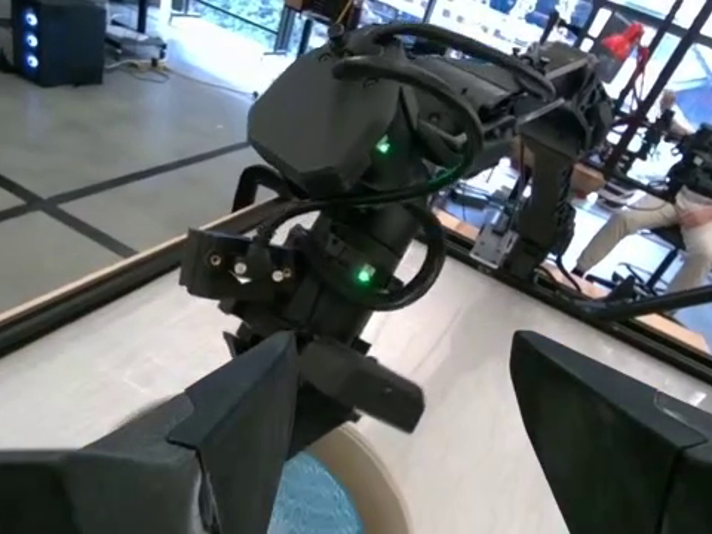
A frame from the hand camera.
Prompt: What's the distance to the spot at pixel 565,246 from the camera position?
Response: about 0.741 m

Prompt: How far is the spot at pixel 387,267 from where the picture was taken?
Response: about 0.246 m

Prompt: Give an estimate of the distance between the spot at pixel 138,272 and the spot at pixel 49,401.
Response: about 0.171 m

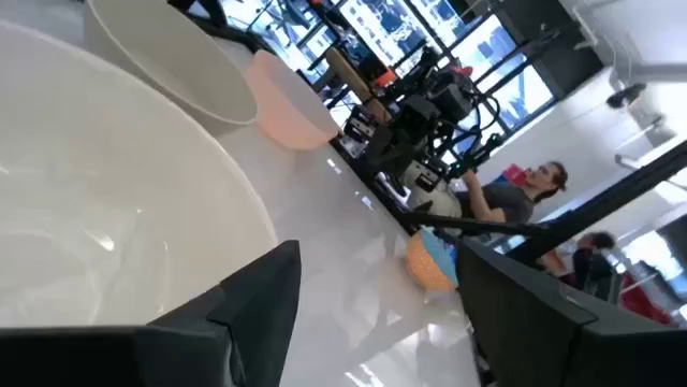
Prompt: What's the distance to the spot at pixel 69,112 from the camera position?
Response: about 0.172 m

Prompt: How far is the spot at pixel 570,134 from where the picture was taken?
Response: about 3.675 m

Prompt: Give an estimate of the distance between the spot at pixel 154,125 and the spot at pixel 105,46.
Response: about 0.108 m

